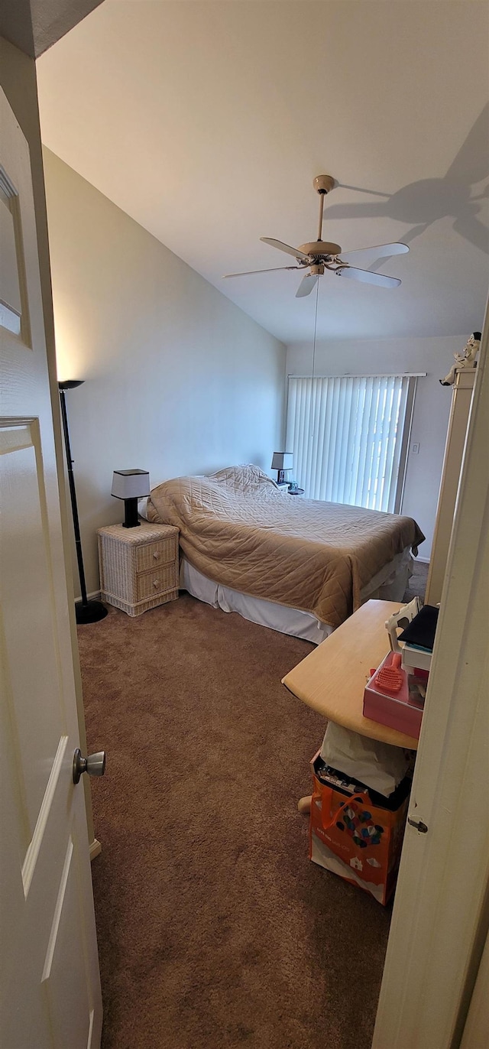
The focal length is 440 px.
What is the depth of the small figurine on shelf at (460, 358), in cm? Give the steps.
Edge pixels: (481, 333), (441, 384)
Actual size ≈ 29.0 cm
Apparent size = sqrt((481 - 441)^2 + (384 - 333)^2) = 65 px
Depth = focal length * actual size / apparent size = 440 * 29.0 / 65 = 196.3 cm
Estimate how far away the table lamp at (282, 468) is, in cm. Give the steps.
Edge pixels: (281, 451), (281, 484)
Actual size ≈ 37.9 cm
Apparent size = 484 - 451 = 33 px
Depth = focal length * actual size / apparent size = 440 * 37.9 / 33 = 505.3 cm
